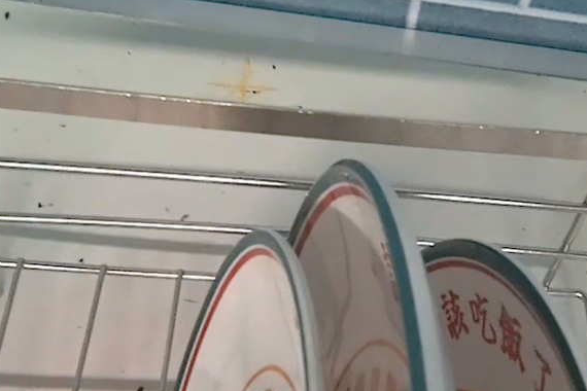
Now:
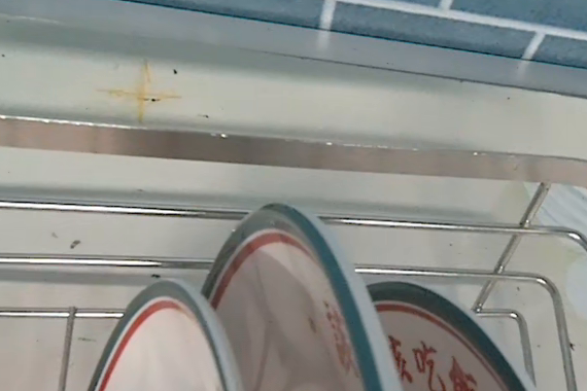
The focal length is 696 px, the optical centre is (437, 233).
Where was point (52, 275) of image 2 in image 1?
[164, 243]
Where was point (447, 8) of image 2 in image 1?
[526, 6]
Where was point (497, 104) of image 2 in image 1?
[574, 97]
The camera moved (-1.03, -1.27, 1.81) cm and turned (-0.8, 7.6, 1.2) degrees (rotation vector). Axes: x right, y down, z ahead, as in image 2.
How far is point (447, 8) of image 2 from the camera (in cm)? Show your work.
Match in image 1: (526, 6)
Lens distortion: small, but non-square pixels can throw off triangulation
Estimated depth ≈ 39.3 cm
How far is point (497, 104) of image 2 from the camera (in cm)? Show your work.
Match in image 1: (574, 97)
Lens distortion: small, but non-square pixels can throw off triangulation
Estimated depth ≈ 38.9 cm
